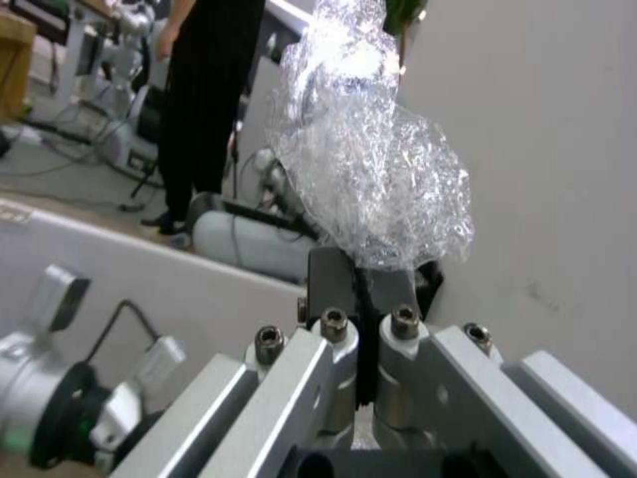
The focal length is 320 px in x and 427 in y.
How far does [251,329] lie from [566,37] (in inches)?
61.13

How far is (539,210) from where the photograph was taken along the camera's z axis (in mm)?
1359

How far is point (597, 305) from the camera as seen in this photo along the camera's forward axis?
1144 millimetres

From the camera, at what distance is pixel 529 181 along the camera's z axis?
4.621 feet

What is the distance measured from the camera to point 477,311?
4.908 ft

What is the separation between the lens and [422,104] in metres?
2.008

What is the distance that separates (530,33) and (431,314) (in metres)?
1.098

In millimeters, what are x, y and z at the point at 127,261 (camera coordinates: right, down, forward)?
(-419, 41, 712)

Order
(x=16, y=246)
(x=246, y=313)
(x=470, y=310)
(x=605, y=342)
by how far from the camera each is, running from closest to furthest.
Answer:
1. (x=16, y=246)
2. (x=246, y=313)
3. (x=605, y=342)
4. (x=470, y=310)

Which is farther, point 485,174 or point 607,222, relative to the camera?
point 485,174

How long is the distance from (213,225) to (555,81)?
4.856 ft

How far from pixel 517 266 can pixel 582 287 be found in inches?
9.29

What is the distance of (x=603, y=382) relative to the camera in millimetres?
1090

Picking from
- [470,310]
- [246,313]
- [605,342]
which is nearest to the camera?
[246,313]

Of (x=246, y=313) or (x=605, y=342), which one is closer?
(x=246, y=313)

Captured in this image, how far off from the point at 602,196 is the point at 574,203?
8.4 cm

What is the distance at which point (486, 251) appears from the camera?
1.516m

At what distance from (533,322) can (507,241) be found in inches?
11.24

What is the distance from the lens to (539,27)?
1469mm

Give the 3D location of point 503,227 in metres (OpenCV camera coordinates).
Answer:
(0.845, -0.031, 1.471)

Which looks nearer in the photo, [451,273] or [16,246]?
[16,246]

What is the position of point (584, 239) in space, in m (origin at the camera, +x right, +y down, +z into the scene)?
(0.997, 0.009, 1.207)

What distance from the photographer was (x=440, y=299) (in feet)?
5.467
